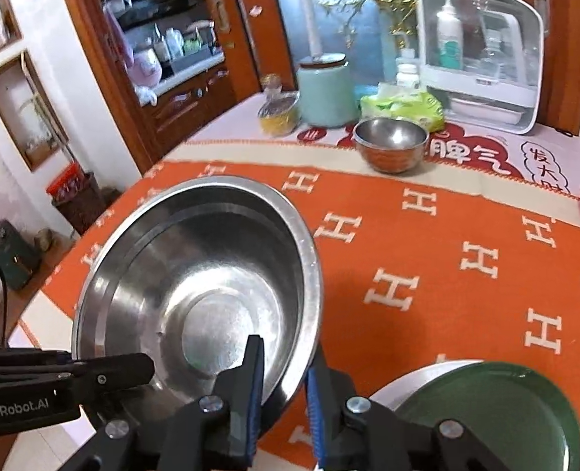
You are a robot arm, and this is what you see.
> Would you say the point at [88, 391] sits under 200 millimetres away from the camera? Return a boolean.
True
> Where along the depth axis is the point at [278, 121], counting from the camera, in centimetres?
56.5 centimetres.
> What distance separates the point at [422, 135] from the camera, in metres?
0.409 metres.
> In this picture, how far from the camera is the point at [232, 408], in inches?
3.0 inches.
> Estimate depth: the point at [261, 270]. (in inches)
6.9 inches.
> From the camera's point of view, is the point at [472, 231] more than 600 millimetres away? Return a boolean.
False
